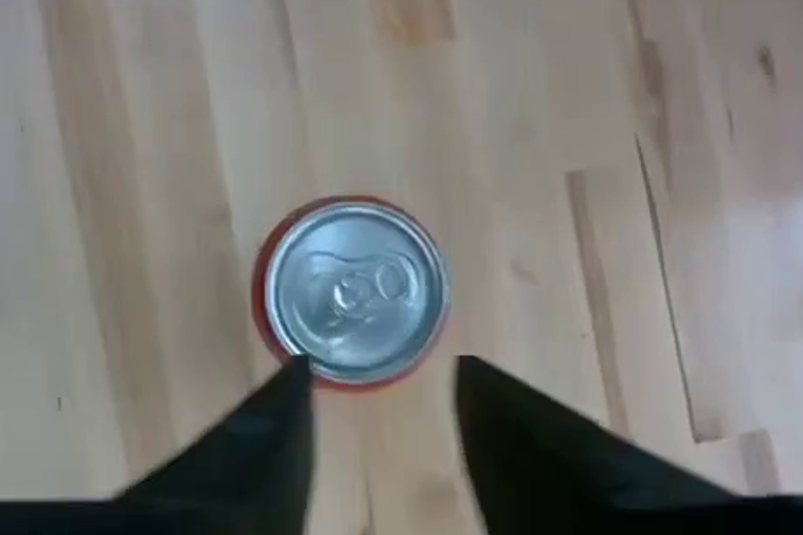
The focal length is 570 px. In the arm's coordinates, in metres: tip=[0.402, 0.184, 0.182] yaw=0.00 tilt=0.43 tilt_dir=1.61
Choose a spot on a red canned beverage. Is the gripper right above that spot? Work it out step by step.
Red canned beverage: pixel (352, 293)
Going straight down, the gripper lands at: (385, 362)
Offset right in the picture ≈ -0.009 m
Offset up in the picture ≈ 0.020 m
Picture right, in the arm's axes = (cos(yaw), sin(yaw)) = (cos(0.00), sin(0.00)) = (1.000, 0.000)
Picture up, in the arm's axes = (-sin(yaw), cos(yaw)) = (0.000, 1.000)
Move = offset right × picture right + offset up × picture up = -0.009 × (1.000, 0.000) + 0.020 × (0.000, 1.000) = (-0.009, 0.020) m
Target = tip + move = (0.402, 0.184) + (-0.009, 0.020) = (0.393, 0.204) m
Length of the move = √((-0.009)² + 0.020²) = 0.022 m
Lined up (within 0.02 m)? 0.022 ≥ 0.02, so no
